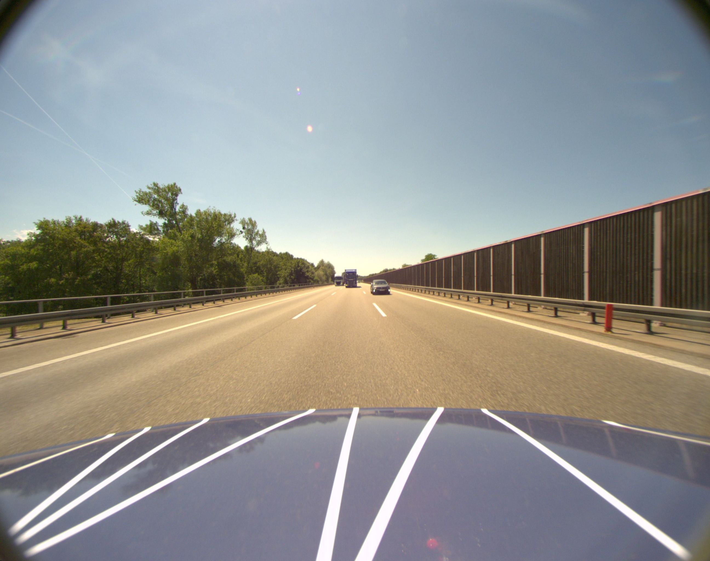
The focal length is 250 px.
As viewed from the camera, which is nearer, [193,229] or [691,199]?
[691,199]

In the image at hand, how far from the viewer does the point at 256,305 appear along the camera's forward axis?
18.6 metres

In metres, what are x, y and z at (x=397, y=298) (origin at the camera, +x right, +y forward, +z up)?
(3.42, 20.88, -1.29)

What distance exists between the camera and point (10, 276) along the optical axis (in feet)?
163

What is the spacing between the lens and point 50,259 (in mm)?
51668

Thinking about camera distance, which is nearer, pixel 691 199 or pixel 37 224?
pixel 691 199

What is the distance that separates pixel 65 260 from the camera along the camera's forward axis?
57.4 meters

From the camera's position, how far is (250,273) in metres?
78.5

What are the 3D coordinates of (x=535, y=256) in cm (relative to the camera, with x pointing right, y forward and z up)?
(799, 1110, 119)

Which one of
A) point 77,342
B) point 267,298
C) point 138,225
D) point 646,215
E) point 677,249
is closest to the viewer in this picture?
point 677,249

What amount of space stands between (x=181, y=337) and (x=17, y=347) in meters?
3.94

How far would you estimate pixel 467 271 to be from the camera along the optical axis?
17.8 metres

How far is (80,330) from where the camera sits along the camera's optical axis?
911 cm

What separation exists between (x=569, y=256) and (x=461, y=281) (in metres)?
9.56

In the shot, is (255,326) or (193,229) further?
(193,229)

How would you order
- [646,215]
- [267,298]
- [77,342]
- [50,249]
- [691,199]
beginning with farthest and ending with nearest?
[50,249]
[267,298]
[77,342]
[646,215]
[691,199]

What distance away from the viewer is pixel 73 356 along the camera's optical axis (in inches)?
241

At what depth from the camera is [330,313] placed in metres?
12.8

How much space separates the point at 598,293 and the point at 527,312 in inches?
111

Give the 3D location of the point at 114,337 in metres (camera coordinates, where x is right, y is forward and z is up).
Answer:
(-7.99, 8.22, -1.80)

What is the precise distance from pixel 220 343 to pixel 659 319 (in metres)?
10.6

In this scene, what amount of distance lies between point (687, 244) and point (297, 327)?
1086cm

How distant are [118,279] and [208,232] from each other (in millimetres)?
24119
